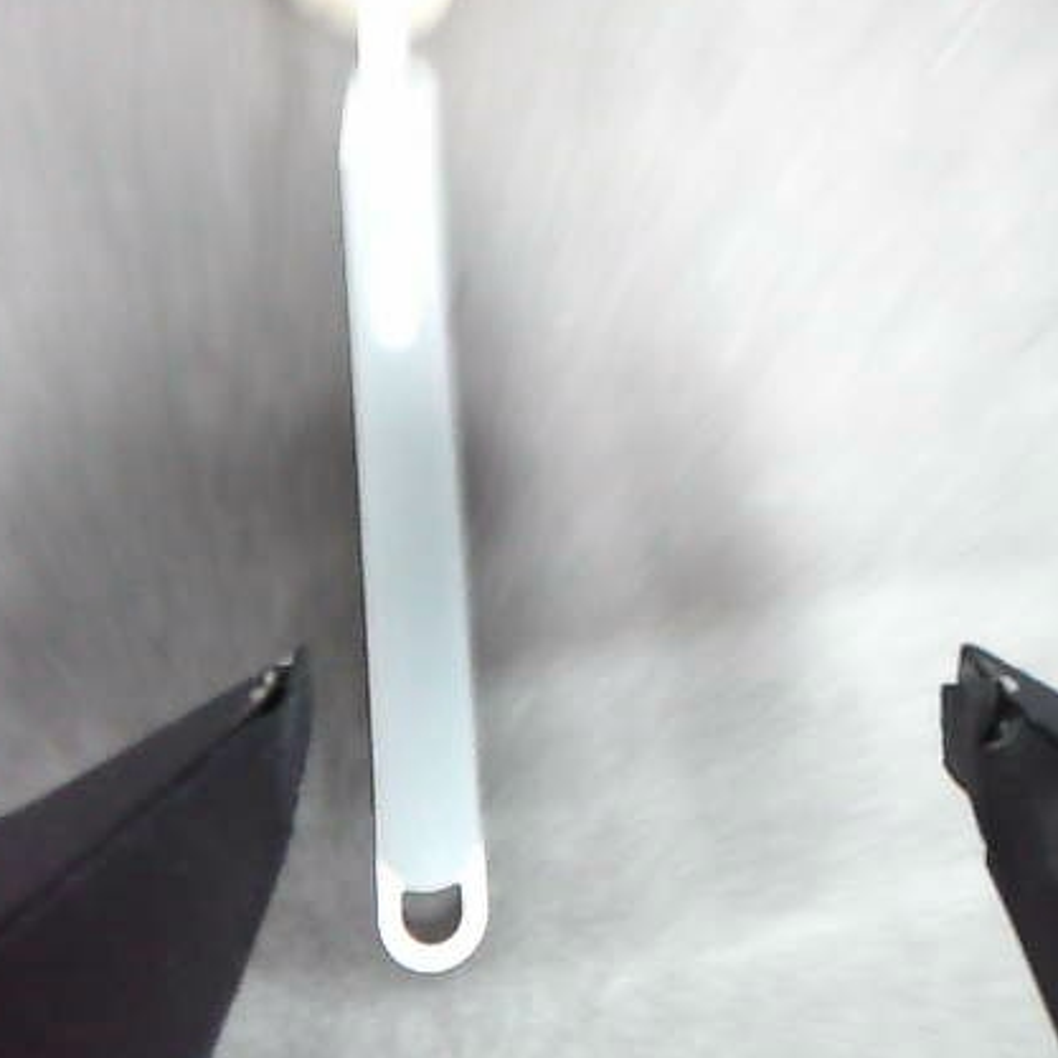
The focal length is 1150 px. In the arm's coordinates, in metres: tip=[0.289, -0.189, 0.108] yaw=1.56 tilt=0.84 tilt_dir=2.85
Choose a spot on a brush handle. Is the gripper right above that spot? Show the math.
Brush handle: at (414, 559)
Where the gripper would land: (482, 808)
Gap right in the image ≈ -0.017 m
Gap up in the image ≈ 0.048 m
Image right, in the arm's axes = (cos(yaw), sin(yaw)) = (cos(1.56), sin(1.56)) = (0.011, 1.000)
Image up, in the arm's axes = (-sin(yaw), cos(yaw)) = (-1.000, 0.011)
Move = gap right × image right + gap up × image up = -0.017 × (0.011, 1.000) + 0.048 × (-1.000, 0.011) = (-0.048, -0.016) m
Target = tip + move = (0.289, -0.189) + (-0.048, -0.016) = (0.241, -0.205) m
Distance to move = √((-0.048)² + (-0.016)²) = 0.051 m
Lined up (within 0.02 m)? 0.051 ≥ 0.02, so no
